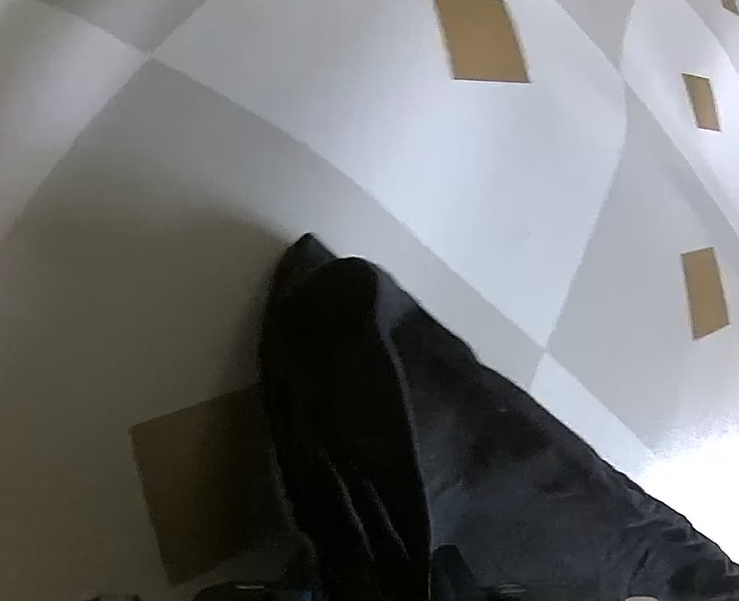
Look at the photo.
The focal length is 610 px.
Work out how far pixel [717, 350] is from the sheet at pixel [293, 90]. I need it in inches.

Just about 9.5 inches.

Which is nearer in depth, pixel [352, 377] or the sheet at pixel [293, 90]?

Pretty sure it's pixel [352, 377].

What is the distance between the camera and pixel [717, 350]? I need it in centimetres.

Somewhere near 28.1 centimetres.

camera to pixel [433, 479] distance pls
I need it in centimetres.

Pixel [433, 479] sits about 17.3 centimetres away.

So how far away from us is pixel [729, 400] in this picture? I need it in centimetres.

About 28.3 centimetres.

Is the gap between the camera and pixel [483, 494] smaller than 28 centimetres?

yes

